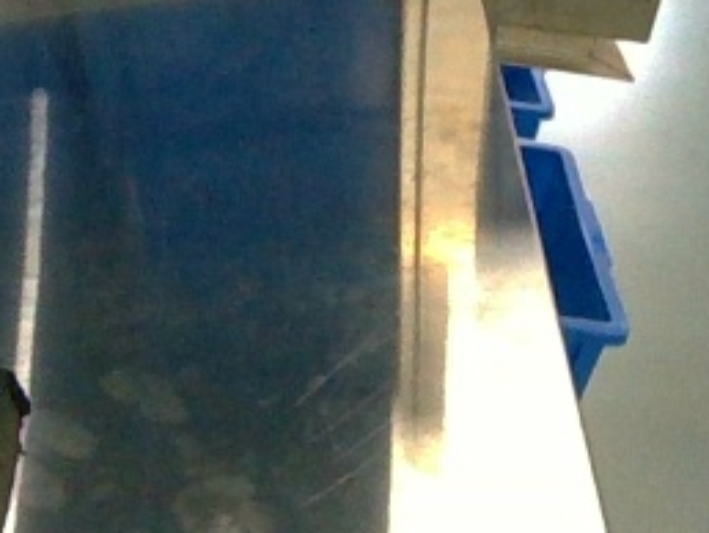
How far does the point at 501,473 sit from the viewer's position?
0.370m

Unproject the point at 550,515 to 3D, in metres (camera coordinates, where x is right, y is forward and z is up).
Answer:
(0.062, 0.356, -0.078)

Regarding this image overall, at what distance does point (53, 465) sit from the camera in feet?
1.226

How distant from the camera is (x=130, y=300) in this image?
17.52 inches

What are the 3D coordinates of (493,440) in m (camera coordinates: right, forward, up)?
(0.047, 0.382, -0.059)

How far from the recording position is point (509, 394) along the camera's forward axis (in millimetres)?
401

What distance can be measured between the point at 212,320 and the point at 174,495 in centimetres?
9.0

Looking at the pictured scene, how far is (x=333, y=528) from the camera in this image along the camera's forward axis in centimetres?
35.2

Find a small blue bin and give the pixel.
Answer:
(570, 256)

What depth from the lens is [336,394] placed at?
15.82 inches

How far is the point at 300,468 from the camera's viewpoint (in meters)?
0.373

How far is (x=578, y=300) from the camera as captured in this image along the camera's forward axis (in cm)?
115.5
